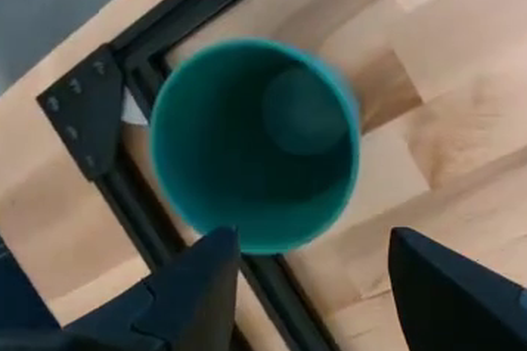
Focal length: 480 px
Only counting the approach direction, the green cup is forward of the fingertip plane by 16.5cm.
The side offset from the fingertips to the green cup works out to 1.8cm left.
